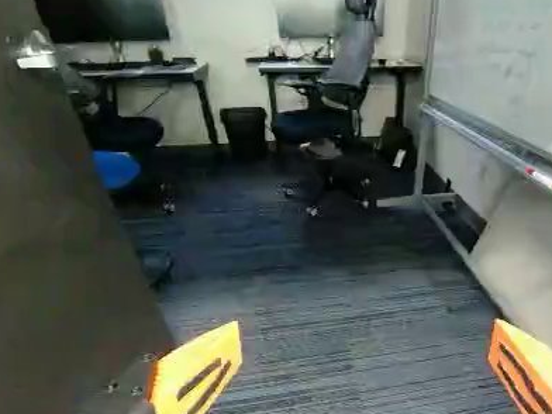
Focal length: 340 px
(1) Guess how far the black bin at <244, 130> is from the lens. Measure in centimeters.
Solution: 315.3 cm
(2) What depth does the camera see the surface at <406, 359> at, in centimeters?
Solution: 113.1 cm
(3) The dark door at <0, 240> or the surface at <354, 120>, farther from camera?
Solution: The surface at <354, 120>
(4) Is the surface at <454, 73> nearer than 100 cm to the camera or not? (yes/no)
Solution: No
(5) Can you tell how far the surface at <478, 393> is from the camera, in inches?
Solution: 37.6 in
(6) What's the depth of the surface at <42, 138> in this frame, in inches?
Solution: 32.1 in
